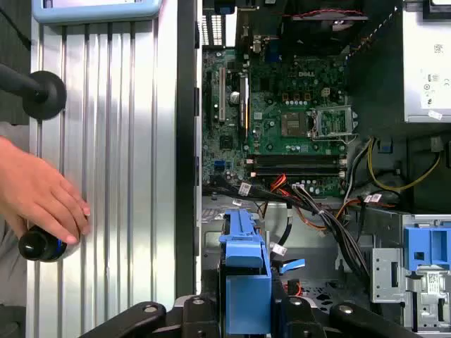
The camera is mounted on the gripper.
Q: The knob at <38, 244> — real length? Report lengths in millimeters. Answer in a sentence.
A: The real-world length of the knob at <38, 244> comes to approximately 63mm.
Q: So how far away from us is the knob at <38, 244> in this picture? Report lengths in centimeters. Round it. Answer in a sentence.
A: The estimated depth of the knob at <38, 244> from the camera is 42cm.
